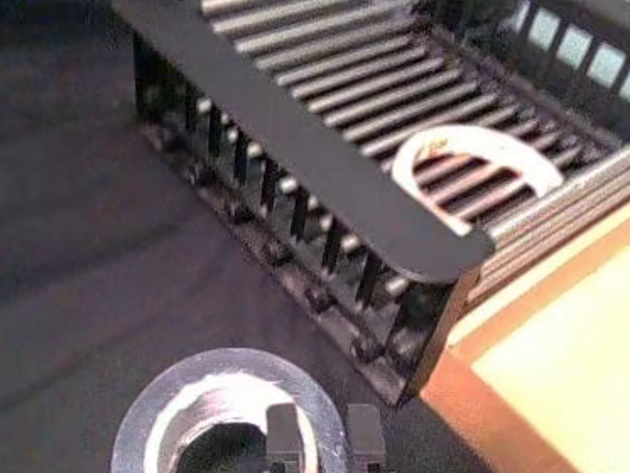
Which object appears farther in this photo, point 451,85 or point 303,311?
point 451,85

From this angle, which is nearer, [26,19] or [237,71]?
[237,71]

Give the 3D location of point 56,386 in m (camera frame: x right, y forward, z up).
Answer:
(-0.101, 0.258, -0.059)

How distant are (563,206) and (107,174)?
22.5cm

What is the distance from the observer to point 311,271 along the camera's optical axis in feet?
0.967

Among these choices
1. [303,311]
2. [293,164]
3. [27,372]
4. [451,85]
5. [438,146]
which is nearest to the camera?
[293,164]

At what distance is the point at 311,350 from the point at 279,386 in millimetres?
98

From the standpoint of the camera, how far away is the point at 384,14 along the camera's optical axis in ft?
1.471

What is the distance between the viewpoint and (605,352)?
30.5 cm

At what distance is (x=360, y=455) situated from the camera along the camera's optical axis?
0.165m

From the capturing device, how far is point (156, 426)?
0.599ft

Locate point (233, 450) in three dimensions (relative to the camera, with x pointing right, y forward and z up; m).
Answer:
(-0.031, 0.250, -0.080)

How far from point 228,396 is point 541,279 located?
0.153 metres

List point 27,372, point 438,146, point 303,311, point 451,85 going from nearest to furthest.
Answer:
point 27,372 < point 303,311 < point 438,146 < point 451,85

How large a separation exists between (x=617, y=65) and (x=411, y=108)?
0.601 ft

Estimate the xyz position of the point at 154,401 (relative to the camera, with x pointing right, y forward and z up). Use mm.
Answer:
(-45, 186, -46)

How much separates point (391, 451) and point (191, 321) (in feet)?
0.326

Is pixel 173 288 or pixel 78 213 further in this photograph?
pixel 78 213

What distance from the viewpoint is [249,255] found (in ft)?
1.052

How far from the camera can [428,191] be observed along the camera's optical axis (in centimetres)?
36.5

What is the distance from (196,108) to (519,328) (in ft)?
0.624

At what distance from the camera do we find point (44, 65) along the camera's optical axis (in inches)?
16.29

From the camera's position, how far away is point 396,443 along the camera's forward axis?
0.261 m
